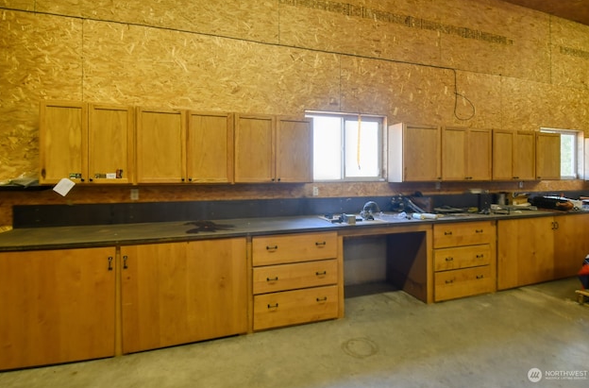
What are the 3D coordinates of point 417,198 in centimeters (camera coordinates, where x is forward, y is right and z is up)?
(331, 145, -5)

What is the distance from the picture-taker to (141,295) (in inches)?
82.1

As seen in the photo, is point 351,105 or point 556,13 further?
point 556,13

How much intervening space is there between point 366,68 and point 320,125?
911mm

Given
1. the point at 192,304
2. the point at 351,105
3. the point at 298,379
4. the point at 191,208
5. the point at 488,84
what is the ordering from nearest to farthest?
the point at 298,379 → the point at 192,304 → the point at 191,208 → the point at 351,105 → the point at 488,84

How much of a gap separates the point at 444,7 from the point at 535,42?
5.80 ft

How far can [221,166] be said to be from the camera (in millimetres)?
2581

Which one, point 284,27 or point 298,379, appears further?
point 284,27

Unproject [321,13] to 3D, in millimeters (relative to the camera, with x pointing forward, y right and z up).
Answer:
(3189, 306, 2062)

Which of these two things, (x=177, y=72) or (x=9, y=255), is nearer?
(x=9, y=255)

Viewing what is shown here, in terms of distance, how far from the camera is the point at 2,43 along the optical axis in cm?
238

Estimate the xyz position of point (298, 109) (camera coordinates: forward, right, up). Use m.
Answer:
(3.12, 0.05, 0.95)

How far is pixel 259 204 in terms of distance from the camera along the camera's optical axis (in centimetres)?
294

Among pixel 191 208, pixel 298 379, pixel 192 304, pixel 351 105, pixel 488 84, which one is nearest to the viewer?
pixel 298 379

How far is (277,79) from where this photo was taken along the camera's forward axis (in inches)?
120

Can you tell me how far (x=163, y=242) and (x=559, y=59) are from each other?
6.14 meters

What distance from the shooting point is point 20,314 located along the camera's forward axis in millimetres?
1886

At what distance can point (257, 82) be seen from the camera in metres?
2.98

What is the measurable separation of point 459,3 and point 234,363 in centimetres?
493

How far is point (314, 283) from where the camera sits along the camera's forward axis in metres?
2.48

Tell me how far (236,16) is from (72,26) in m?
1.48

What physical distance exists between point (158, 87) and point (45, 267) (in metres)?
1.77

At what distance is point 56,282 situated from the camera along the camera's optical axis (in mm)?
1935
